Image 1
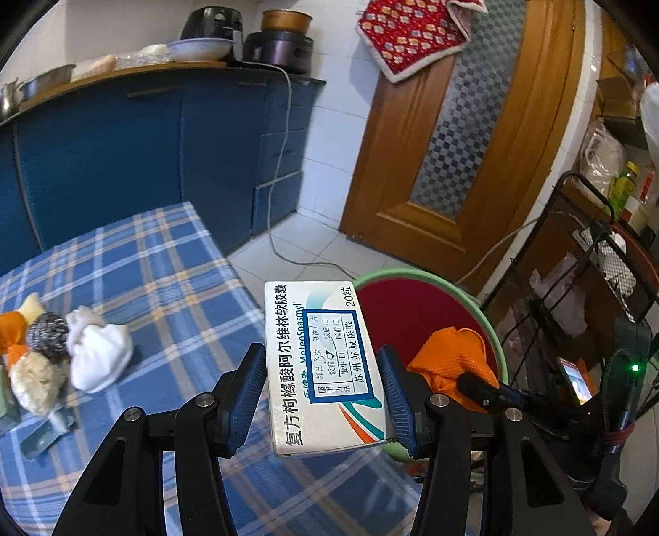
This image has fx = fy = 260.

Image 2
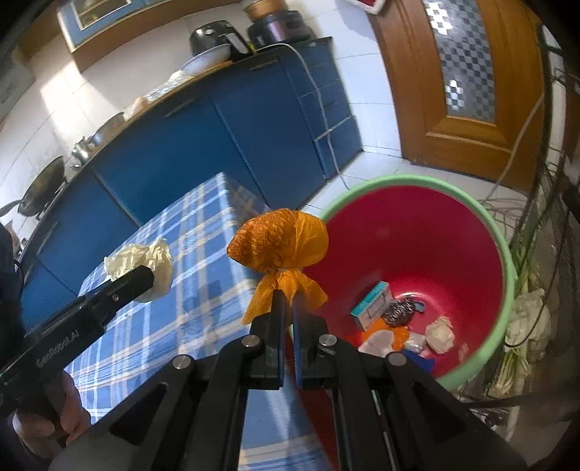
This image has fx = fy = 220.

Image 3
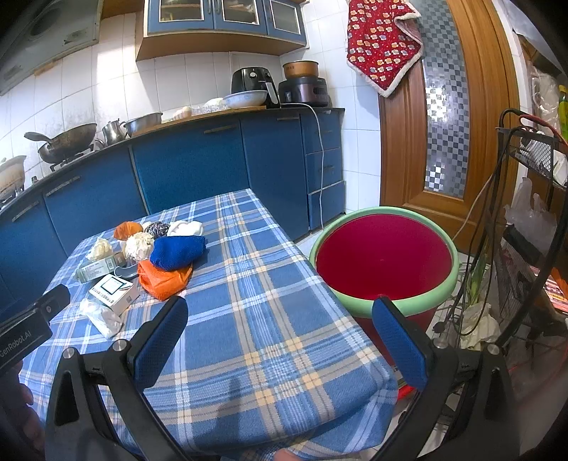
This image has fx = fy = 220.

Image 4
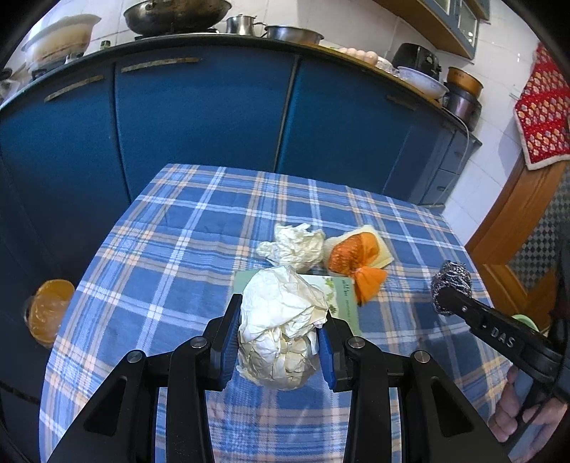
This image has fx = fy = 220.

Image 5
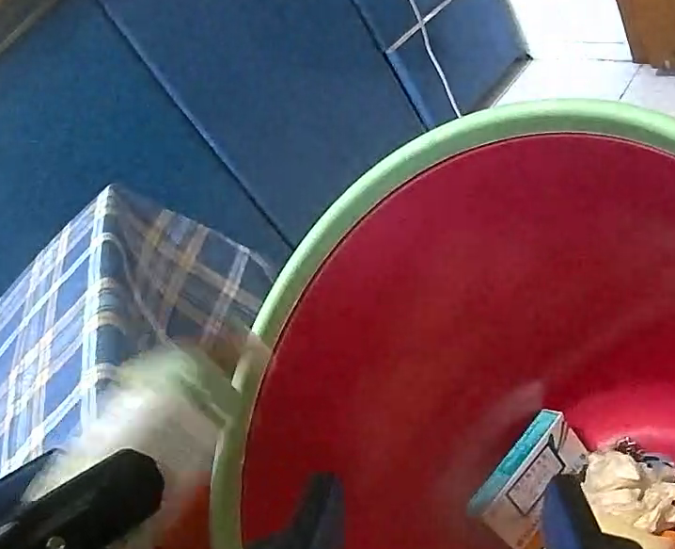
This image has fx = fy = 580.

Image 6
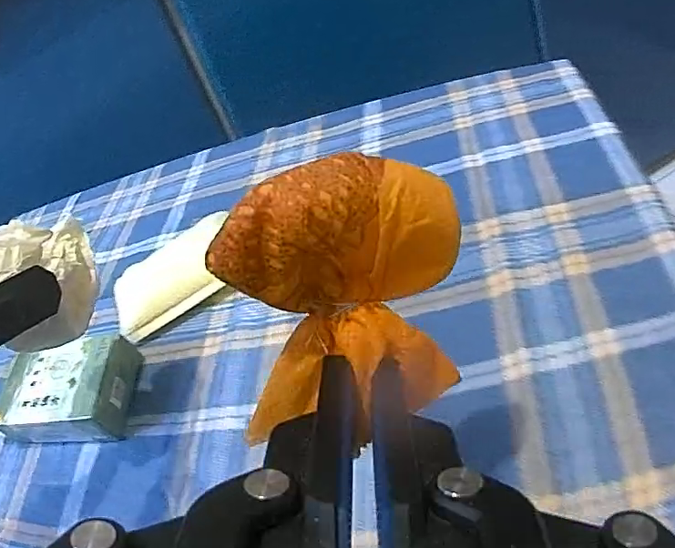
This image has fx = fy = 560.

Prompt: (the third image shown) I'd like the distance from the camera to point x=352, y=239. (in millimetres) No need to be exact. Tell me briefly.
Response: I'd estimate 422 millimeters.

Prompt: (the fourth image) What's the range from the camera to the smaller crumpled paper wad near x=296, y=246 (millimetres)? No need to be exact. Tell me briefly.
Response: Roughly 174 millimeters.

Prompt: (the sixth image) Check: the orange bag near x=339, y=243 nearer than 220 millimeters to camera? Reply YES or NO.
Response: YES

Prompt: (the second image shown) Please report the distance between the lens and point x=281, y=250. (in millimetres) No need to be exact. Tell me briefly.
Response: 115 millimeters, roughly.

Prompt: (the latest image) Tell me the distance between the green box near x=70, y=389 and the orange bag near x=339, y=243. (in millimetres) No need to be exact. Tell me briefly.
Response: Close to 219 millimeters.

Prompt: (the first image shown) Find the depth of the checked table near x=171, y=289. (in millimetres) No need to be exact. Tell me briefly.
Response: Roughly 234 millimeters from the viewpoint.

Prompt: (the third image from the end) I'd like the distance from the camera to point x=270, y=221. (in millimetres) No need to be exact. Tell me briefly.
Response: The depth is 268 millimeters.

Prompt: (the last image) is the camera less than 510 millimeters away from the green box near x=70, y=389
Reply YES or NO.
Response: YES

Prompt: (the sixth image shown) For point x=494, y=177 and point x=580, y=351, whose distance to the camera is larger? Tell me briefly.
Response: Point x=494, y=177 lies farther out.

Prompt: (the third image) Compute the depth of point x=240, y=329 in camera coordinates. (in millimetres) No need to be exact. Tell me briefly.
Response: The depth is 193 millimeters.

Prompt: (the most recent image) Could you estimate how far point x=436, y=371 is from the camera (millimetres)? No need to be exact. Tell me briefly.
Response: Approximately 137 millimeters.

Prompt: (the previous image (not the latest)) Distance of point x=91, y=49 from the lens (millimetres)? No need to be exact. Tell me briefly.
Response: 726 millimeters or so.

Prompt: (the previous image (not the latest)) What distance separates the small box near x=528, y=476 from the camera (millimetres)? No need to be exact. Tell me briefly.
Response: I'd estimate 344 millimeters.

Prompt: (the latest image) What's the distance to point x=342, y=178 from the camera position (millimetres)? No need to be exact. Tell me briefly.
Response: About 121 millimeters.

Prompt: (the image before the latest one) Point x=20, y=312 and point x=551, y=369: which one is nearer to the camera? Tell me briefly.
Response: Point x=551, y=369 is in front.

